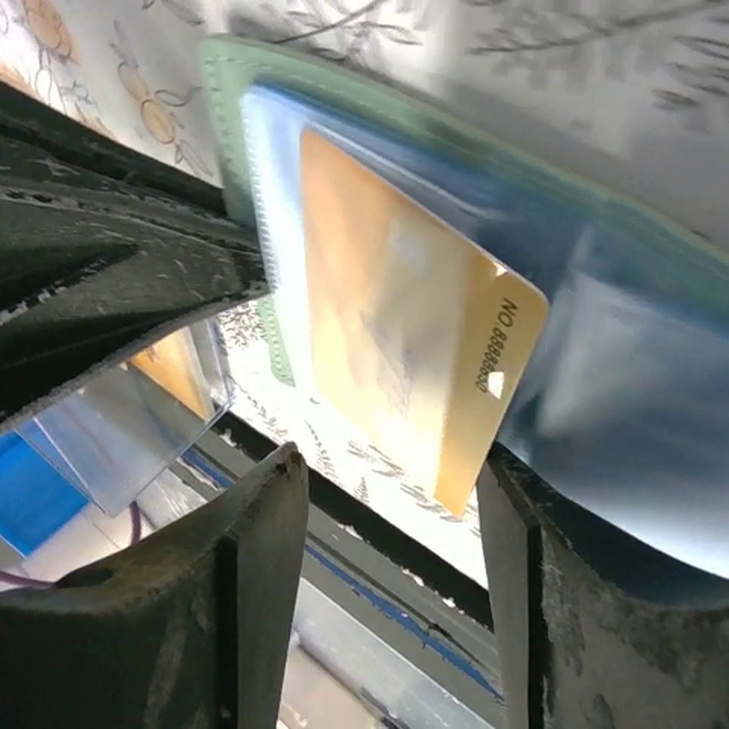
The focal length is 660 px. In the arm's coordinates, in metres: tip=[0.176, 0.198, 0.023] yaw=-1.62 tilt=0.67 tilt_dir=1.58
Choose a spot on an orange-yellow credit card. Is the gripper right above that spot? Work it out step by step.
Orange-yellow credit card: pixel (427, 318)
Where the gripper would land: (408, 433)
Offset right in the image ≈ 0.002 m
Offset up in the image ≈ 0.038 m
Image right, in the arm's axes = (cos(yaw), sin(yaw)) = (cos(-1.62), sin(-1.62)) = (-0.049, -0.999)
Image up, in the arm's axes = (-sin(yaw), cos(yaw)) = (0.999, -0.049)
Move = offset right × image right + offset up × image up = 0.002 × (-0.049, -0.999) + 0.038 × (0.999, -0.049) = (0.038, -0.004) m
Target = tip + move = (0.176, 0.198) + (0.038, -0.004) = (0.214, 0.194) m
Distance to move = √(0.038² + (-0.004)²) = 0.038 m
Lined up (within 0.02 m)? 0.038 ≥ 0.02, so no
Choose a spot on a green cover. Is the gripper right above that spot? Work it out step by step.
Green cover: pixel (694, 274)
Where the gripper would land: (408, 433)
Offset right in the image ≈ 0.041 m
Offset up in the image ≈ 0.065 m
Image right, in the arm's axes = (cos(yaw), sin(yaw)) = (cos(-1.62), sin(-1.62)) = (-0.049, -0.999)
Image up, in the arm's axes = (-sin(yaw), cos(yaw)) = (0.999, -0.049)
Move = offset right × image right + offset up × image up = 0.041 × (-0.049, -0.999) + 0.065 × (0.999, -0.049) = (0.063, -0.044) m
Target = tip + move = (0.176, 0.198) + (0.063, -0.044) = (0.239, 0.154) m
Distance to move = √(0.063² + (-0.044)²) = 0.077 m
Lined up (within 0.02 m)? 0.077 ≥ 0.02, so no
